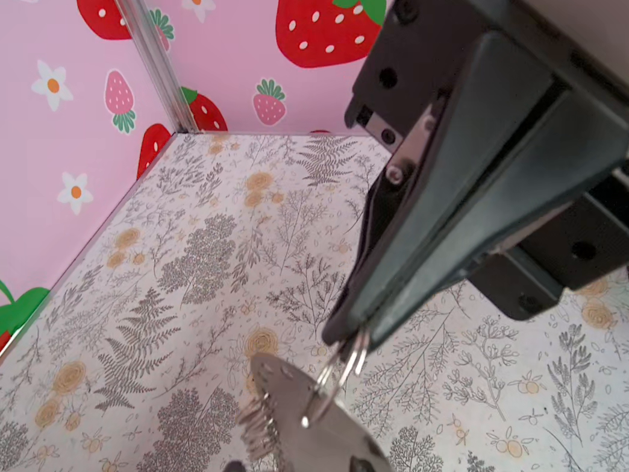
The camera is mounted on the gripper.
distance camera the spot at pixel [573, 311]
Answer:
42.1 centimetres.
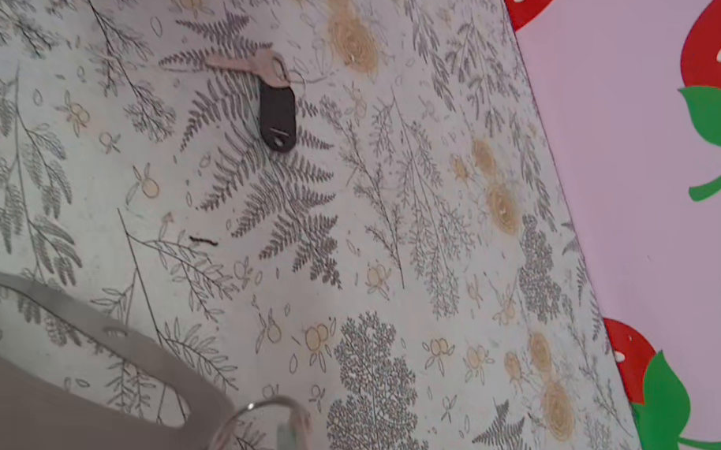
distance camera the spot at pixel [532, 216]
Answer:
46.6 centimetres.
